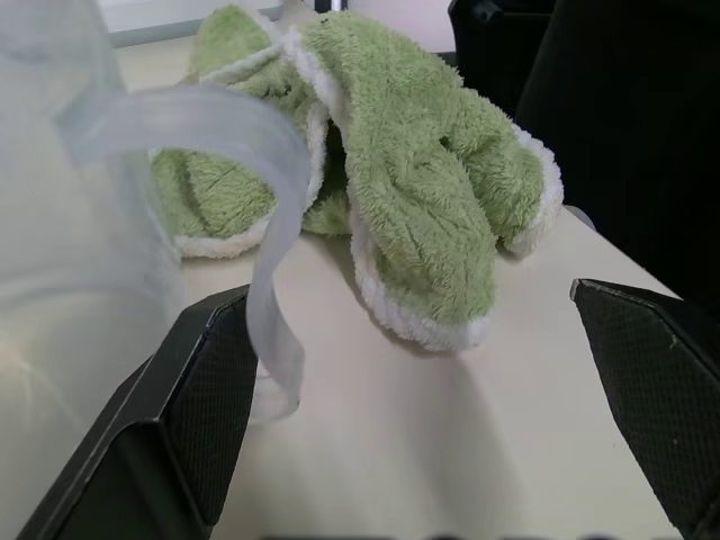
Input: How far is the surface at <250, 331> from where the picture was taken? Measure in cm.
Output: About 8.7 centimetres from the camera.
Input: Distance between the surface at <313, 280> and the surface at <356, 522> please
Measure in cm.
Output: 7.8 centimetres or so.
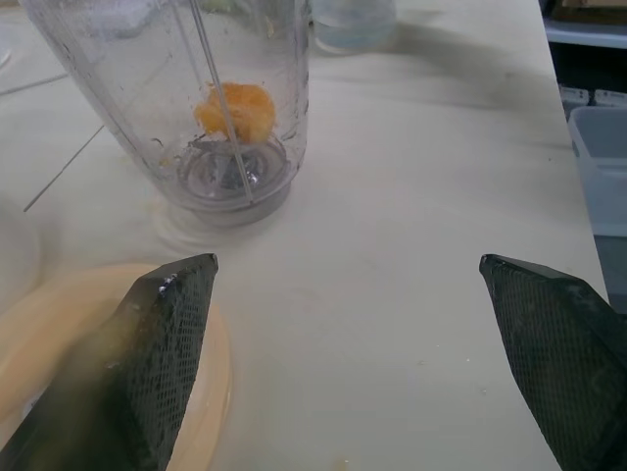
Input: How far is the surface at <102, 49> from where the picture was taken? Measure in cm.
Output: About 14.1 centimetres from the camera.
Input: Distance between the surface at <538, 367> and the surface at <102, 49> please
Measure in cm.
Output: 16.9 centimetres or so.
